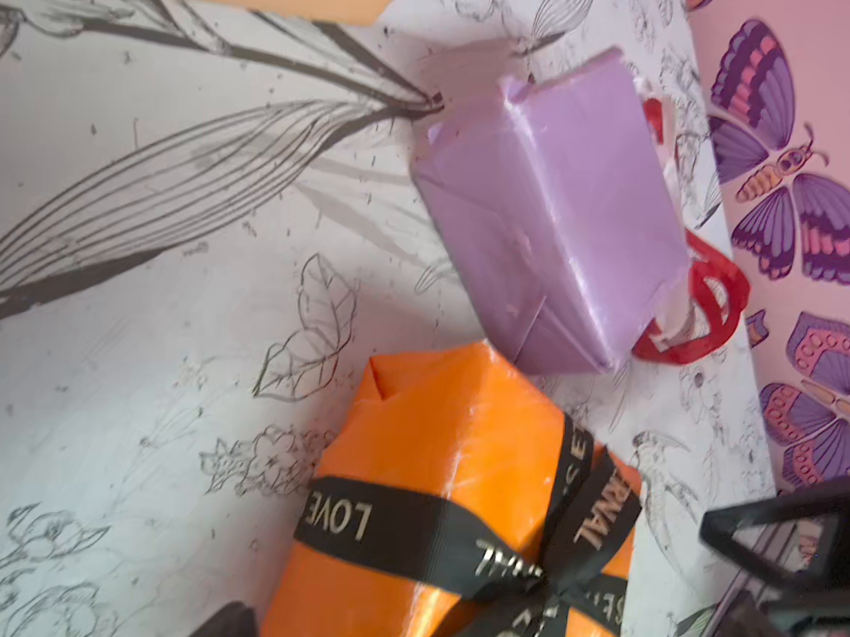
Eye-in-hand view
Compute the depth of the lilac gift box in camera coordinates. (in inches) Answer in JSON.
=> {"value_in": 9.2}
Tell me if the lilac gift box would slide into a 7.4 inches opening without touching the sides. Answer in JSON.
=> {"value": true}
